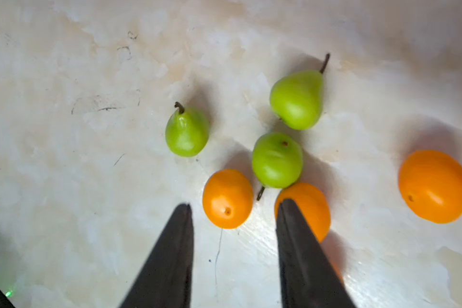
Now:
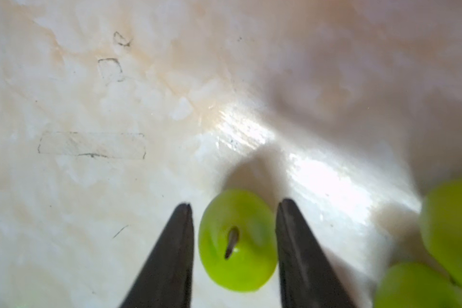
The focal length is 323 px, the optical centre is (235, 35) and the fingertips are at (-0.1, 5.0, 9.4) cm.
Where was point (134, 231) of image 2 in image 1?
[128, 156]
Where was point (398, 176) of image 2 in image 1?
[267, 89]
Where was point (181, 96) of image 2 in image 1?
[162, 63]
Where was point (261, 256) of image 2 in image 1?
[196, 127]
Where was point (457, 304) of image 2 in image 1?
[288, 140]
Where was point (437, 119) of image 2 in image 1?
[283, 57]
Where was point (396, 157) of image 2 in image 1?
[267, 80]
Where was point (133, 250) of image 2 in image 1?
[126, 171]
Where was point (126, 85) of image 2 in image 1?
[132, 61]
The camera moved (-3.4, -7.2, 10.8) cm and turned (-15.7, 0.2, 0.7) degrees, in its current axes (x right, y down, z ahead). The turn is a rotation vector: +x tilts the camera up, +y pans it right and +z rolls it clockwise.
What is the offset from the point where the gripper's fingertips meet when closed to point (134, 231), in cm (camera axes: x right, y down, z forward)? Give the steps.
In image 1: (128, 156)
Lens distortion: small
Corrected for the turn = (128, 156) rotated by (15.7, -0.2, -0.7) degrees = (134, 64)
Shift in y = 64 − 231 = -167 px
Pixels from centre = 64 − 35 = 29 px
Depth = (focal length × move down − pixels from centre × move ahead) ÷ shift = (323 × (-7.2) − 29 × 10.8) ÷ (-167) = (-2325.6 − 313.2) ÷ (-167) = -2638.8 ÷ (-167) = 15.8 cm
Right of the camera ≈ -4.9 cm
Down from the camera ≈ 9.0 cm
From the fingertips = (right, down, depth) − fingertips = (-4.9, 9.0, 15.8) − (-0.1, 5.0, 9.4) = (-4.8, 4.0, 6.4) cm
If I closed now, would that point be between the fingertips? no
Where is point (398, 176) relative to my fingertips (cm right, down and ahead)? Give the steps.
In image 1: (267, 89)
Lens distortion: small
Corrected for the turn = (267, 89) rotated by (15.7, -0.2, -0.7) degrees = (266, -1)
Shift in y = -1 − 176 = -177 px
Pixels from centre = -1 − 35 = -36 px
Depth = (focal length × move down − pixels from centre × move ahead) ÷ shift = (323 × (-7.2) − (-36) × 10.8) ÷ (-177) = (-2325.6 − (-388.8)) ÷ (-177) = -1936.8 ÷ (-177) = 10.9 cm
Right of the camera ≈ 5.5 cm
Down from the camera ≈ 4.5 cm
From the fingertips = (right, down, depth) − fingertips = (5.5, 4.5, 10.9) − (-0.1, 5.0, 9.4) = (5.6, -0.5, 1.5) cm
If I closed now, would that point be between the fingertips? no
